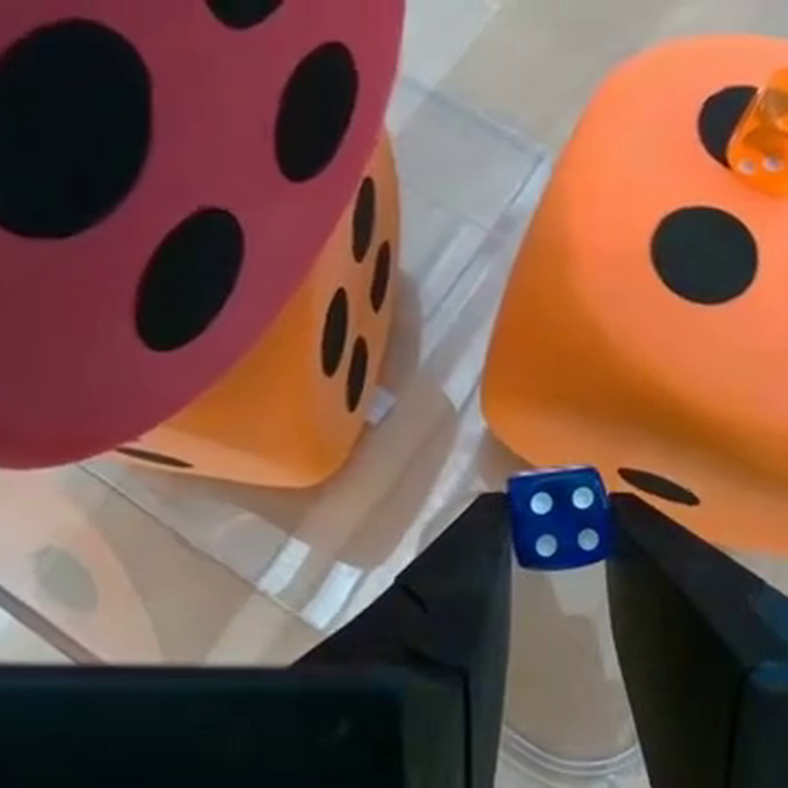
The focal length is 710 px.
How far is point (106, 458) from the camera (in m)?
0.22
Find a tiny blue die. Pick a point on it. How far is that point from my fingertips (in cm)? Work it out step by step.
Where the fingertips would meet: at (549, 525), depth: about 11.0 cm
Tiny blue die: at (559, 522), depth: about 10.1 cm
Ahead = object depth - fingertip depth = 10.1 - 11.0 = -0.9 cm
Right of the fingertips: about 0.1 cm
Down from the fingertips: about -0.2 cm
Distance = sqrt(ahead^2 + right^2 + down^2) = sqrt((-0.9)^2 + 0.1^2 + (-0.2)^2) = 0.9 cm
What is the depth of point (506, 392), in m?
0.16
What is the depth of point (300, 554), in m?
0.21
